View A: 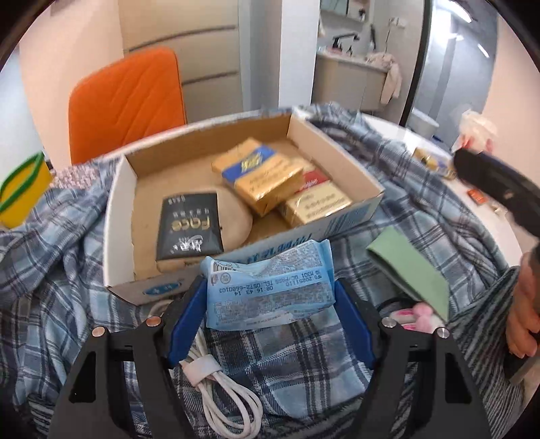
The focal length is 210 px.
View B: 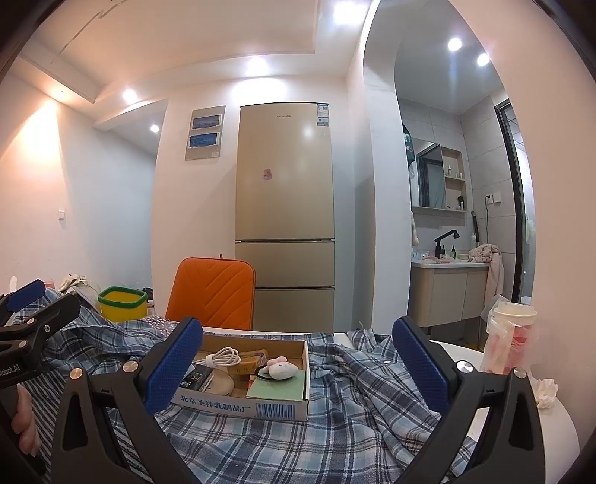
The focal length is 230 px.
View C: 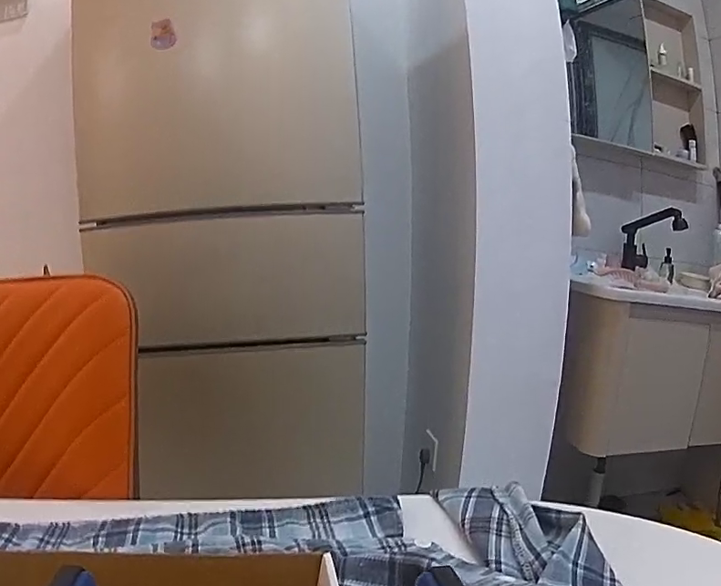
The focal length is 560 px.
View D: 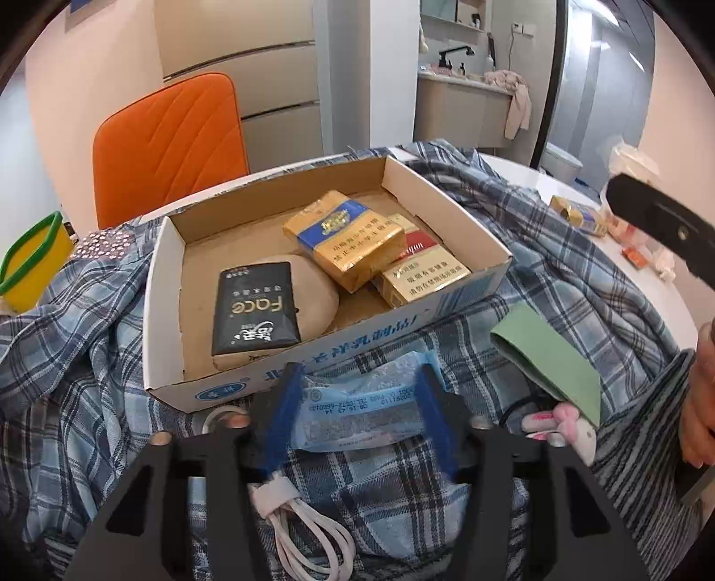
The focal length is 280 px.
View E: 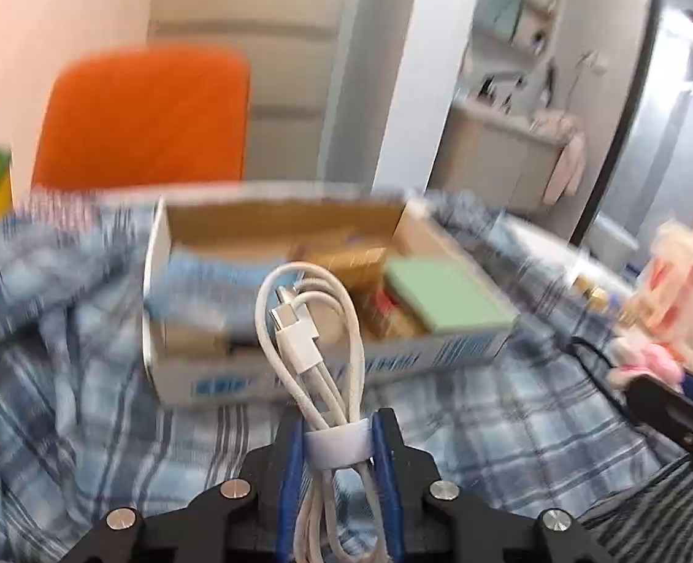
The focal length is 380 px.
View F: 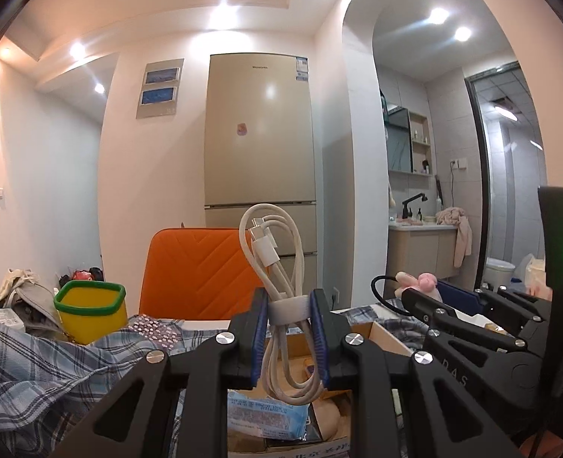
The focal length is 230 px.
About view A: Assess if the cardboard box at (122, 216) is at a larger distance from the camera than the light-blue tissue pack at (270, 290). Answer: yes
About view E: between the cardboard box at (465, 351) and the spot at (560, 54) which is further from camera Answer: the spot at (560, 54)
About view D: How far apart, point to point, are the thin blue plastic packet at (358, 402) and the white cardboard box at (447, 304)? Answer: ~0.087 m
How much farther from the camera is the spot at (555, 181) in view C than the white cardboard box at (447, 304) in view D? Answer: 1.024 m
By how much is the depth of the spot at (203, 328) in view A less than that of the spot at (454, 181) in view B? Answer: 1.527 m
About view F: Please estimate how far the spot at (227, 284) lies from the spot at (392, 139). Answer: ~1.856 m
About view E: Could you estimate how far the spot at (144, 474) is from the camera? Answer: ~0.148 m
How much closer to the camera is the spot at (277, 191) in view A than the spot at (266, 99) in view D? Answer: 0.556 m
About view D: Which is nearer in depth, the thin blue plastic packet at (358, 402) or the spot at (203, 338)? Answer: the thin blue plastic packet at (358, 402)
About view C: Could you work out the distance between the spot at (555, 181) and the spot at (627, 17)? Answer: ~1.011 m
